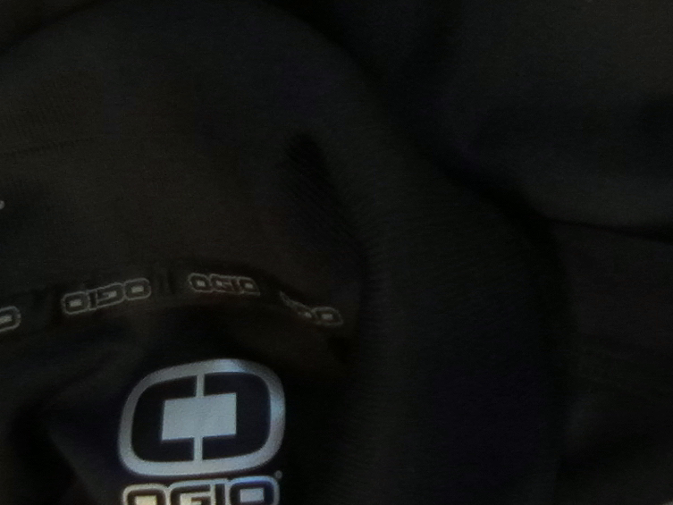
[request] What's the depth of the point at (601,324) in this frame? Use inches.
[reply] 7.6 in
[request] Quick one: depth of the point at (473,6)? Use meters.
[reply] 0.199 m
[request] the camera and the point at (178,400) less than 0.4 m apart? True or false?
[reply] true
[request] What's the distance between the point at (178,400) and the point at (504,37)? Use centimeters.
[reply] 10.4 cm
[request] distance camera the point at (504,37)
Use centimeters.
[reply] 19.7 cm
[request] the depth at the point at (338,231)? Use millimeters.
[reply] 198 mm
